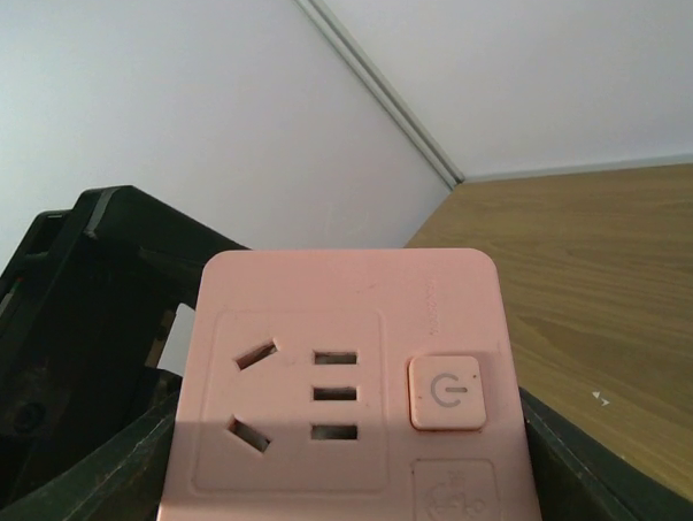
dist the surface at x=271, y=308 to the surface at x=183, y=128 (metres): 0.676
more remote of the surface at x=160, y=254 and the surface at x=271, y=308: surface at x=160, y=254
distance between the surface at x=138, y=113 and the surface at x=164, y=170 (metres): 0.089
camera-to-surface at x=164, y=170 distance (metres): 0.683
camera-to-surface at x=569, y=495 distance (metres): 0.066
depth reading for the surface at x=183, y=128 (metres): 0.684
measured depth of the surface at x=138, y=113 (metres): 0.659
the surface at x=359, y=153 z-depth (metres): 0.790
